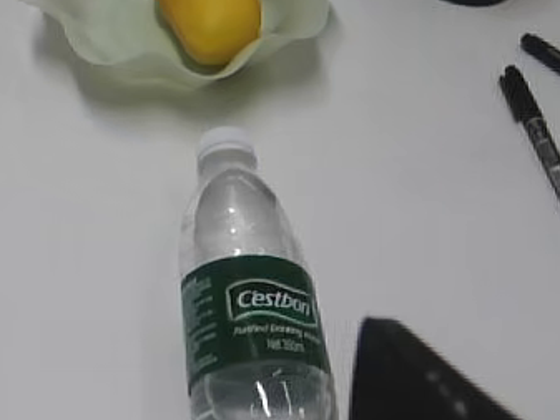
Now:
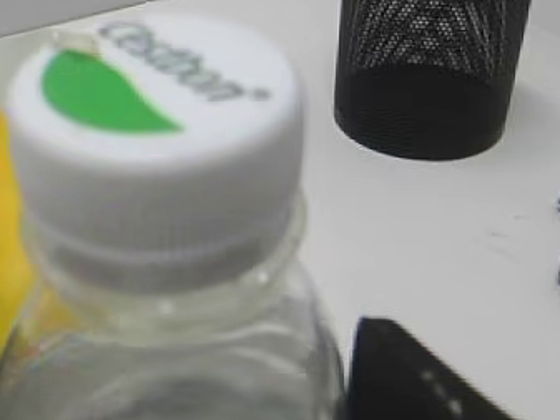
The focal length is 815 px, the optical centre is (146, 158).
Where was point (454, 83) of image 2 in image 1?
out of view
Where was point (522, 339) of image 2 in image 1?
[464, 103]
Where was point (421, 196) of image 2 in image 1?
[443, 23]
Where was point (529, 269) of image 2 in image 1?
[484, 74]
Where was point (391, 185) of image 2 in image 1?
[428, 13]
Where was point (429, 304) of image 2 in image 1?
[422, 79]
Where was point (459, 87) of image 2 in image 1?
out of view
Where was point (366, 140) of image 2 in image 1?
out of view
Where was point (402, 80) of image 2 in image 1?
out of view
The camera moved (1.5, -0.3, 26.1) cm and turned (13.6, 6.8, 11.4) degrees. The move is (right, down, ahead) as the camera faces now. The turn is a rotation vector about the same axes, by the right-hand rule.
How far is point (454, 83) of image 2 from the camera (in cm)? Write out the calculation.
In image 1: out of view, so can't triangulate
Depth ≈ 34.0 cm
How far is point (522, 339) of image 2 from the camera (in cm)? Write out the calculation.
In image 1: (464, 103)
Lens distortion: small
Without the rotation = (464, 103) rotated by (-13.6, -6.8, -11.4) degrees = (361, 244)
Shift in x = 361 − 522 = -161 px
Pixels from centre = 361 − 146 = 215 px
Depth = (focal length × move right − pixels from centre × move ahead) / shift = (815 × 1.5 − 215 × 26.1) / (-161) = (1222.5 − 5611.5) / (-161) = -4389 / (-161) = 27.3 cm
